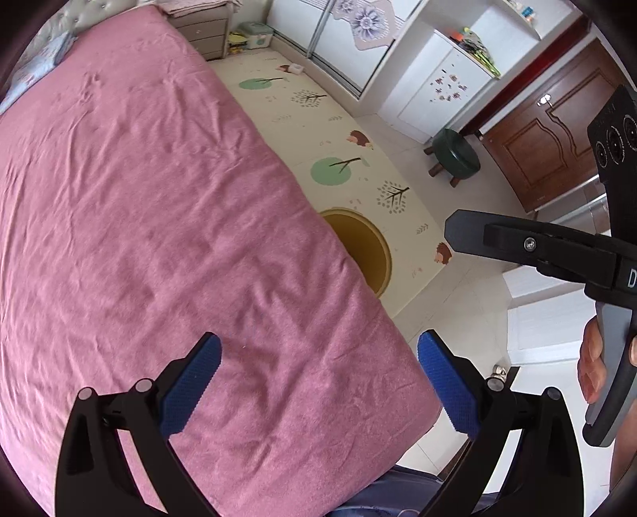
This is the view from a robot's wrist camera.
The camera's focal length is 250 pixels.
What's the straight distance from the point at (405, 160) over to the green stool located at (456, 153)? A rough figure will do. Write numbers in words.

Thirty-two centimetres

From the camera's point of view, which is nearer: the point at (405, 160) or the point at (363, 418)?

The point at (363, 418)

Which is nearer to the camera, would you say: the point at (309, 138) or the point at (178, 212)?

The point at (178, 212)

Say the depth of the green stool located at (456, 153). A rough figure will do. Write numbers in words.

One hundred thirteen centimetres

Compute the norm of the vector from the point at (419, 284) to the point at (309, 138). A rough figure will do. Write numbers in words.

Eighty-seven centimetres

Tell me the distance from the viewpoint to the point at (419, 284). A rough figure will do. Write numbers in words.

One hundred five centimetres

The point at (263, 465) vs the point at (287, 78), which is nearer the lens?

The point at (263, 465)

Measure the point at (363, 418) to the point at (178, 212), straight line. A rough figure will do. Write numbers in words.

Thirty-nine centimetres

